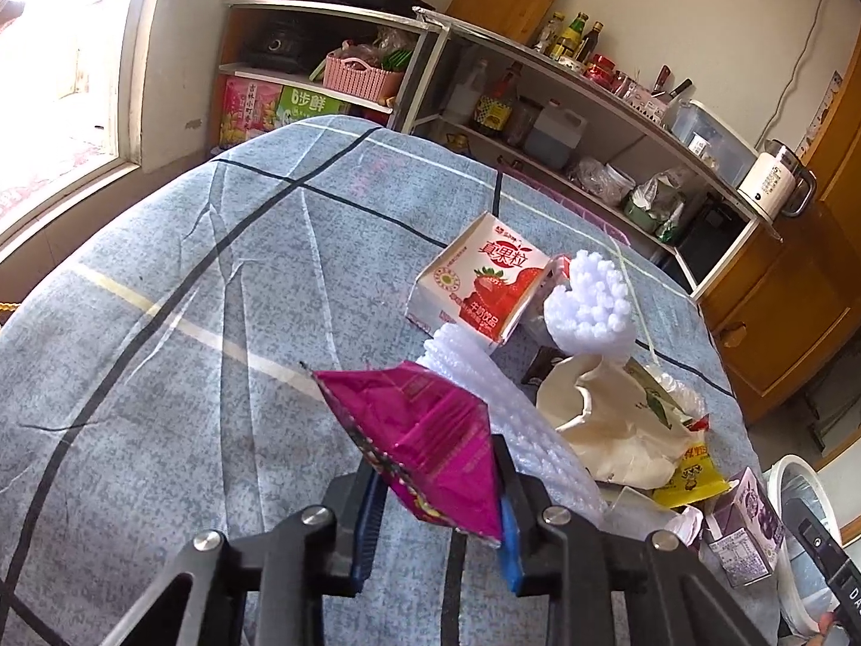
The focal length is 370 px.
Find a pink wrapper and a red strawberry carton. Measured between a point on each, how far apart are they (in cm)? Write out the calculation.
Pink wrapper: pixel (420, 429), depth ≈ 9.3 cm
Red strawberry carton: pixel (480, 283), depth ≈ 18.4 cm
Offset across the image ≈ 6.1 cm
Depth offset = 18.4 - 9.3 = 9.1 cm
Distance = √(offset across the image² + depth offset²) = √(6.1² + 9.1²) = 11.0 cm
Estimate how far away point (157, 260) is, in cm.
15.5
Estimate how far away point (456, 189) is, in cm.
33.7
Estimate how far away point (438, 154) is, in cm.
38.3
